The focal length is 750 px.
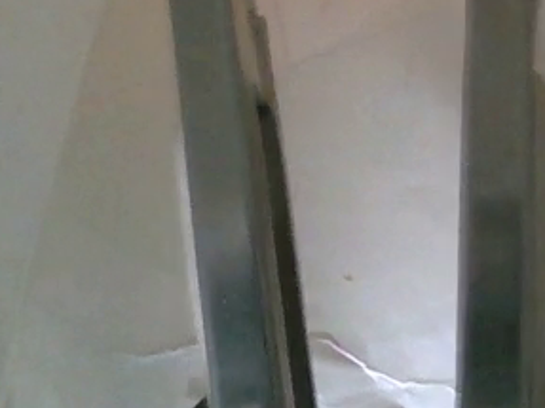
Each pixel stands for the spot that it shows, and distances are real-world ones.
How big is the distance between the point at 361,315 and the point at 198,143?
12.8 centimetres

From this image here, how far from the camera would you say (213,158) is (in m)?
0.088

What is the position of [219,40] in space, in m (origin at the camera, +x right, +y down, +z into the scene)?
(-0.006, -0.020, 0.090)

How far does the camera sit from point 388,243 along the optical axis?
199 millimetres

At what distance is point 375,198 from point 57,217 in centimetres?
11.9

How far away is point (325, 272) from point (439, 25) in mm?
75

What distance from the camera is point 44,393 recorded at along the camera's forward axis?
282 millimetres

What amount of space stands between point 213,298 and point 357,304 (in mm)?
126

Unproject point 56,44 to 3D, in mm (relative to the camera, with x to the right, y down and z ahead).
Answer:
(-70, -52, 252)

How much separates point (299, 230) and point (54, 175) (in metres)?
0.096

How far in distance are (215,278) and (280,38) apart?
133mm

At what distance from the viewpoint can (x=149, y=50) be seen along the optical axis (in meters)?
0.232

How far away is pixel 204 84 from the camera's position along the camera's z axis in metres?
0.090

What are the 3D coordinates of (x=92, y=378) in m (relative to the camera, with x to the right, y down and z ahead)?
(-0.060, 0.059, 0.268)

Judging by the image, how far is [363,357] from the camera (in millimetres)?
208

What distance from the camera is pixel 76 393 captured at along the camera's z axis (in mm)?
273

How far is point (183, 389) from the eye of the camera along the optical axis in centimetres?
24.6

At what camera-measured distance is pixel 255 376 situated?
0.270 feet
